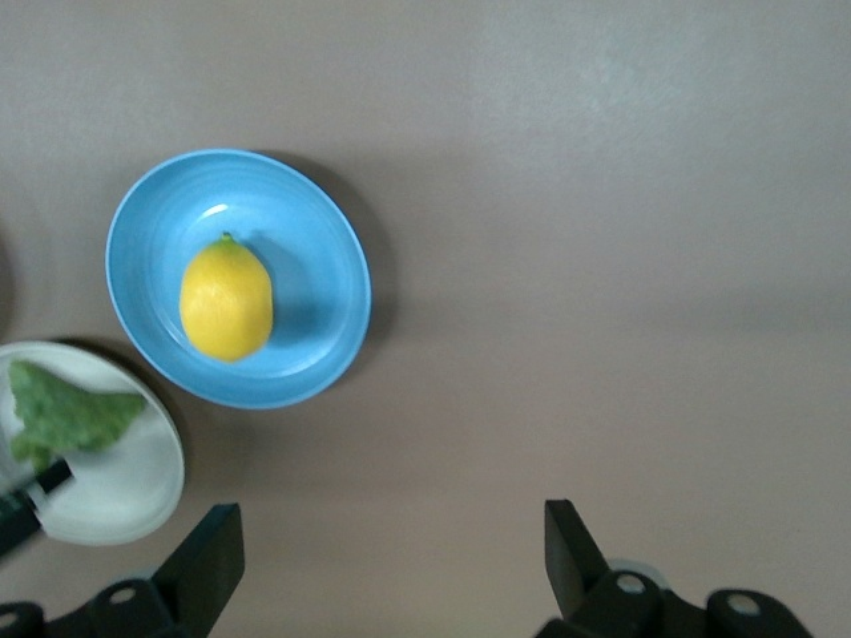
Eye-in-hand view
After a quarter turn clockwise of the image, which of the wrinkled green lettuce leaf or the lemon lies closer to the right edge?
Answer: The lemon
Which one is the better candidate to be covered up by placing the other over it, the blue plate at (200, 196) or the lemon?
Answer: The lemon
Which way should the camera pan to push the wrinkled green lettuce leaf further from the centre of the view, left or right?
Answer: Right
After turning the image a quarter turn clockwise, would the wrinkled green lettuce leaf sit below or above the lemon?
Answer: Above
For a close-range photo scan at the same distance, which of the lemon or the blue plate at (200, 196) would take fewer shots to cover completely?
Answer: The lemon
